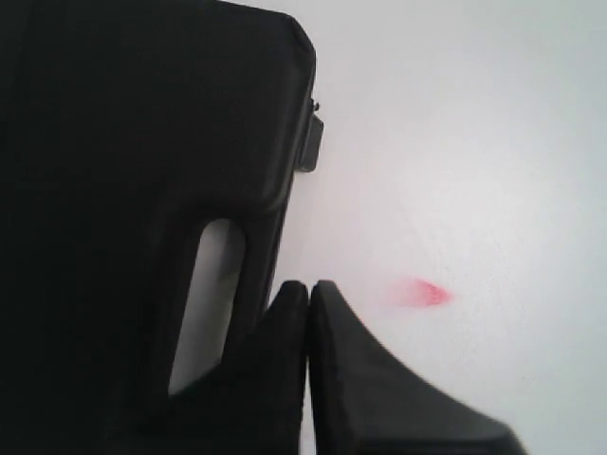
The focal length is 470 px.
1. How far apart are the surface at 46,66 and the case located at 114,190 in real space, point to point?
57 mm.
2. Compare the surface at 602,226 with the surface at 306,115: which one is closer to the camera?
The surface at 306,115.
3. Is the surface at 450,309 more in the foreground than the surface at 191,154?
Nope.
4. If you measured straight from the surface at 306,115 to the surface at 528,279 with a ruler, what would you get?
143 mm.
